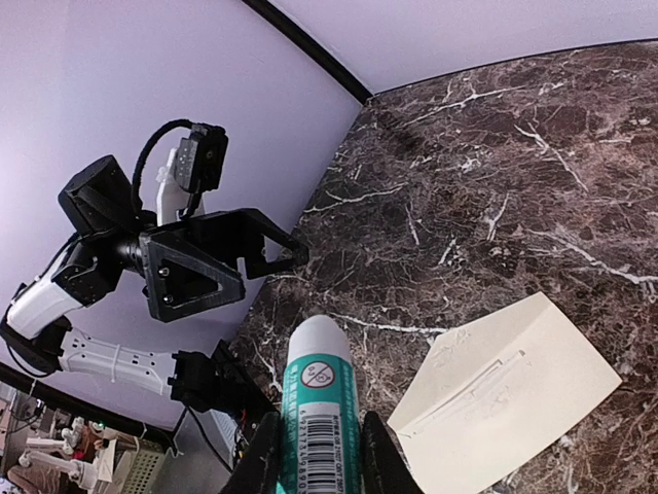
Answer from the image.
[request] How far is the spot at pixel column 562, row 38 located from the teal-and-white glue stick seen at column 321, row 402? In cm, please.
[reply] 64.8
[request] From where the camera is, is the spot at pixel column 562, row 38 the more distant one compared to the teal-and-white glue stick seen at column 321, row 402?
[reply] Yes.
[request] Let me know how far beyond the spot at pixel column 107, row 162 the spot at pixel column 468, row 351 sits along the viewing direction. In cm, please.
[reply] 4.9
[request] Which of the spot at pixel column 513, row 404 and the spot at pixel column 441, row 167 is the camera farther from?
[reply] spot at pixel column 441, row 167
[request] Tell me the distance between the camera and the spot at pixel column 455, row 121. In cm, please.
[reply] 54.3
